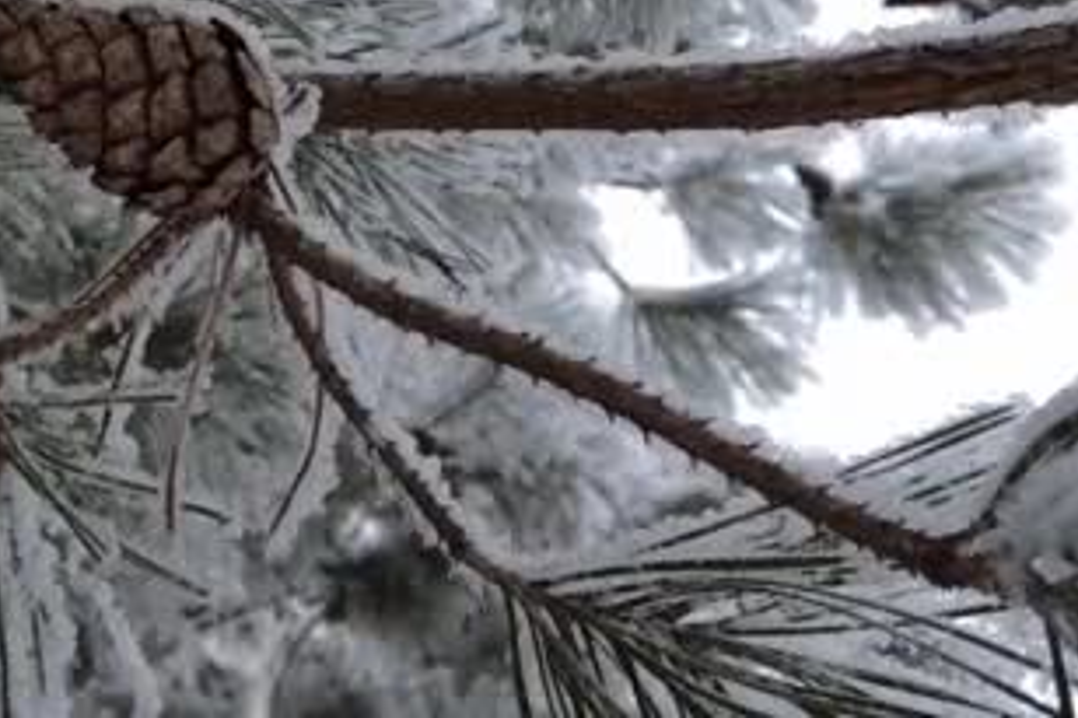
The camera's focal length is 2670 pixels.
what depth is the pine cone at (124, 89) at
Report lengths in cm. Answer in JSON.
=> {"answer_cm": 42.9}
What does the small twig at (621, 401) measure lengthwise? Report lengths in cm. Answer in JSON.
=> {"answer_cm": 13.0}
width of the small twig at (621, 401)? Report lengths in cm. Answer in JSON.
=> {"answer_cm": 0.5}
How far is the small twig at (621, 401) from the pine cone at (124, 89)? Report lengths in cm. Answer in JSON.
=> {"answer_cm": 9.3}
